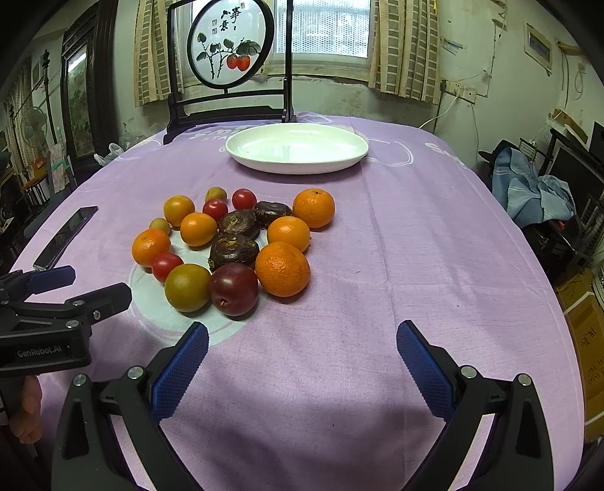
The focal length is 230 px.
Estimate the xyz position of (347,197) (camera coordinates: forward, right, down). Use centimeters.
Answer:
(30.0, 5.8, -8.1)

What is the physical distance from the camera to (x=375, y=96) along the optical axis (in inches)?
36.07

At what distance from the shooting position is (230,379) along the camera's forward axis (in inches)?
5.40

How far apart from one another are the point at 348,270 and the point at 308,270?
0.05 m

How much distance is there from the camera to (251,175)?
33.9 cm

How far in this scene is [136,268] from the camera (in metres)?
0.20

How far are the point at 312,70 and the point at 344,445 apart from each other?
1.29 metres

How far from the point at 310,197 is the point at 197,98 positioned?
0.55 meters

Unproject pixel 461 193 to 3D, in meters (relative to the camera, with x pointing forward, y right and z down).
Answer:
(0.324, 0.273, -0.112)

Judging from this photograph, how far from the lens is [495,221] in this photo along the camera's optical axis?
0.28 metres

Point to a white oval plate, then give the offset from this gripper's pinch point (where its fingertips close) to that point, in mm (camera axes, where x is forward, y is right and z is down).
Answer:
(297,148), offset (290, -13, -250)

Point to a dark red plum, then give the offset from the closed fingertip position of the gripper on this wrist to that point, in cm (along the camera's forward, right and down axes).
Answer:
(234, 289), offset (2.8, -4.9, -1.5)

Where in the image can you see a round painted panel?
(226,49)

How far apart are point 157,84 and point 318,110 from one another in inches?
35.35

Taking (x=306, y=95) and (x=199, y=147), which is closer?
(x=199, y=147)

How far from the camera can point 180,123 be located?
0.54m

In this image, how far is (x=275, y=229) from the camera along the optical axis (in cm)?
20.6

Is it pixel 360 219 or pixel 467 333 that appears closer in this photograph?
pixel 467 333

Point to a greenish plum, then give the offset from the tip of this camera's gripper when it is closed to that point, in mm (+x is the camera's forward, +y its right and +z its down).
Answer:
[187, 287], offset (28, -88, -15)

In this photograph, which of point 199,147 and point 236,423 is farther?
point 199,147

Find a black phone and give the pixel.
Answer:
(66, 236)

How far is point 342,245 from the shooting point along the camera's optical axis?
0.23 m
